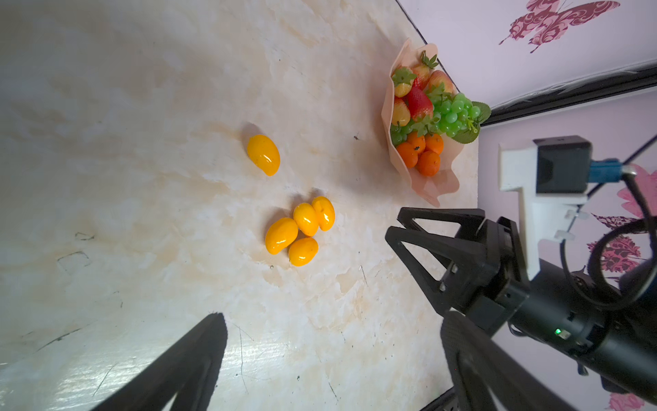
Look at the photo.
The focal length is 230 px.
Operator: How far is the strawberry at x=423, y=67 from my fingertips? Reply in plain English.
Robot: The gap from the gripper tips to the strawberry at x=423, y=67 is around 40.3 cm.
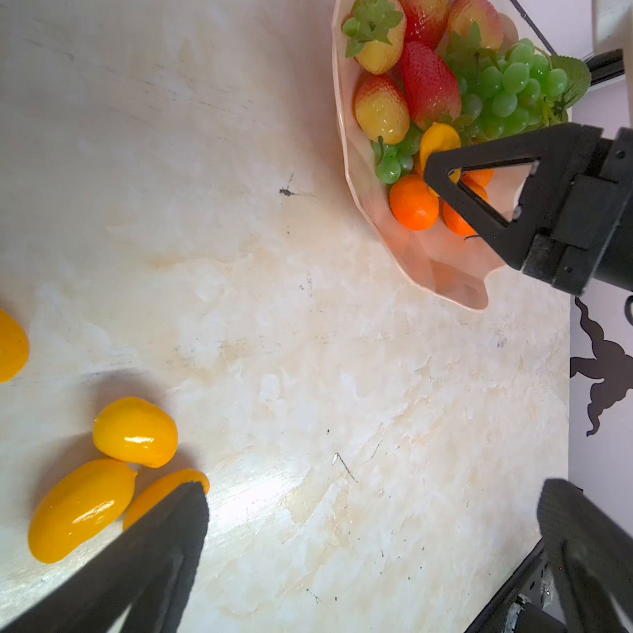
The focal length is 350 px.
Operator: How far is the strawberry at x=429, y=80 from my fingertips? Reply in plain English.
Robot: The gap from the gripper tips to the strawberry at x=429, y=80 is around 24.0 cm.
